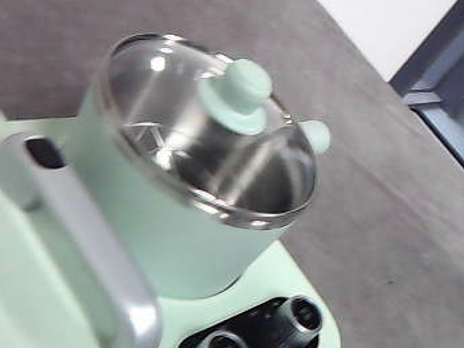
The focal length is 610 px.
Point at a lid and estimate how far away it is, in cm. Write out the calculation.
Location: (197, 115)
Edges: (107, 64), (314, 188)
Span in the image = √((314 - 107)² + (188 - 64)²) = 241 px
True span ≈ 15.5 cm
Depth = focal length · true span / span in the image = 610 · 15.5 / 241 = 39.2 cm
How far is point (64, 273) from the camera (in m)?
0.322
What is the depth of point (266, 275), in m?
0.470
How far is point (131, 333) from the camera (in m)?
0.293
